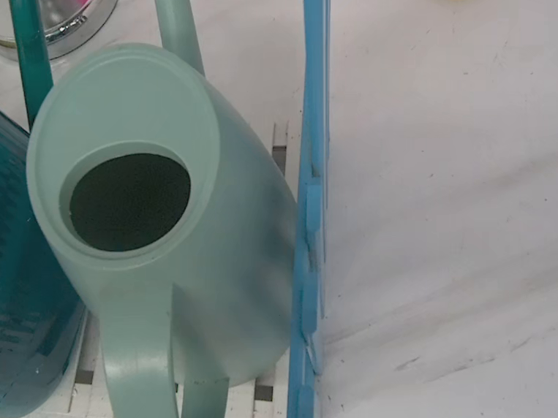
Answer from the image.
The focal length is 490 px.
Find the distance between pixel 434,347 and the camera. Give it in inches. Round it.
13 in
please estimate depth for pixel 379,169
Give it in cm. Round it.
38 cm
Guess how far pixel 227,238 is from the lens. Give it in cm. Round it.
19 cm
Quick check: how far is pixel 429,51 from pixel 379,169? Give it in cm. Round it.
11 cm
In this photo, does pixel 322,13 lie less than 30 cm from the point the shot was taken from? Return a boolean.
true
